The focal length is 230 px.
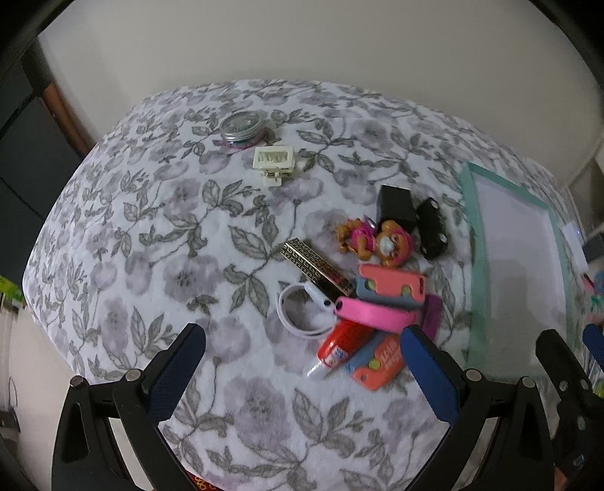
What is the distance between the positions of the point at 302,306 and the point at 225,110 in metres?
0.407

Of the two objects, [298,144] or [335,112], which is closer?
[298,144]

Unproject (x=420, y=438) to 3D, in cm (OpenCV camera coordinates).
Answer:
(11.8, 17.6, 15.4)

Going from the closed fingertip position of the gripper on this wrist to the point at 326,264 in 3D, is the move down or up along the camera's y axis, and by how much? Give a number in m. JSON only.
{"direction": "up", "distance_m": 0.030}

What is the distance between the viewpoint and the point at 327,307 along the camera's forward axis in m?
0.202

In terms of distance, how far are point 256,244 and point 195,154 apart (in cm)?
21.2

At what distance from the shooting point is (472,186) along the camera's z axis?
237 millimetres

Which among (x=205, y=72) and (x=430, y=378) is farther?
(x=205, y=72)

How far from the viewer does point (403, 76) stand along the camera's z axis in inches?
14.26

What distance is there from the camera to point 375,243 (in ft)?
0.724

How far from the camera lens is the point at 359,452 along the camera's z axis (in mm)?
156

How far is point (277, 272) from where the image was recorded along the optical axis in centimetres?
23.3

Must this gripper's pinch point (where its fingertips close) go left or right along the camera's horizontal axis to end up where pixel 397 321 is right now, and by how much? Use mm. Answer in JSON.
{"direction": "right", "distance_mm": 75}

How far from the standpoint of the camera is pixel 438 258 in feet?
0.751

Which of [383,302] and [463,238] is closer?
[383,302]

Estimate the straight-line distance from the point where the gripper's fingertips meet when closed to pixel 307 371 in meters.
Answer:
0.091

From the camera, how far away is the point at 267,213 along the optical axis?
0.862 feet

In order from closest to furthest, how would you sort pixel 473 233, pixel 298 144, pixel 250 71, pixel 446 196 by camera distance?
pixel 473 233
pixel 446 196
pixel 298 144
pixel 250 71

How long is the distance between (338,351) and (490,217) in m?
0.284

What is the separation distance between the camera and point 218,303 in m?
0.223

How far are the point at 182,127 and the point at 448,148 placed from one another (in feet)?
1.641

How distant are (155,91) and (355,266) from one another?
36.12 inches

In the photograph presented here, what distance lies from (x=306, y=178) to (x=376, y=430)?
293mm

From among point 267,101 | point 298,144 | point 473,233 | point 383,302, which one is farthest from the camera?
point 267,101

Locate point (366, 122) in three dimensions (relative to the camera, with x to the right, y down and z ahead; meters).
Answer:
(0.110, -0.231, 0.330)

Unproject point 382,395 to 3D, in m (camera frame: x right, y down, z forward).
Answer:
(0.076, 0.125, 0.178)

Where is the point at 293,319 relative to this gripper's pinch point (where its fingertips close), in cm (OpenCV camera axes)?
(-0.7, 2.2, 8.4)
